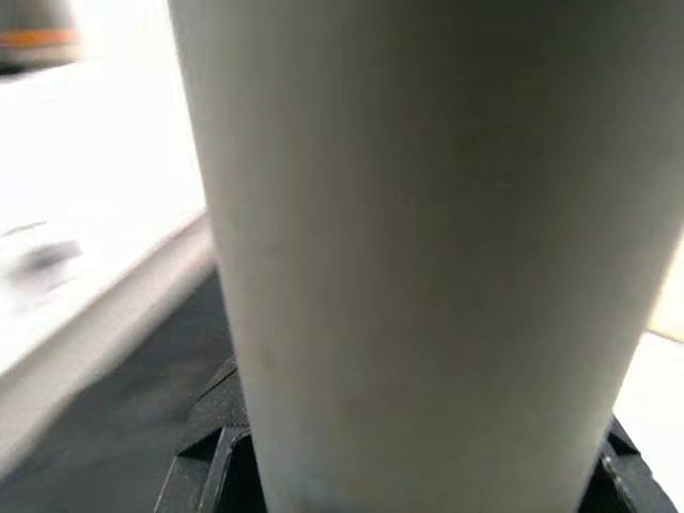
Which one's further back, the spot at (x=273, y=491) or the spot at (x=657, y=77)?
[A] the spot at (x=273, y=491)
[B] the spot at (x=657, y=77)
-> A
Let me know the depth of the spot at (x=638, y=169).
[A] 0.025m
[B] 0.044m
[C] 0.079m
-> B
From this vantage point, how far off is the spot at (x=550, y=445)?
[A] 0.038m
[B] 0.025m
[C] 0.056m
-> C
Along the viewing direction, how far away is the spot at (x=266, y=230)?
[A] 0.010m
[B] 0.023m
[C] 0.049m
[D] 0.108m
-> C
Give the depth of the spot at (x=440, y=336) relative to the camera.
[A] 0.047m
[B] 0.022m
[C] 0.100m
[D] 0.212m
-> A
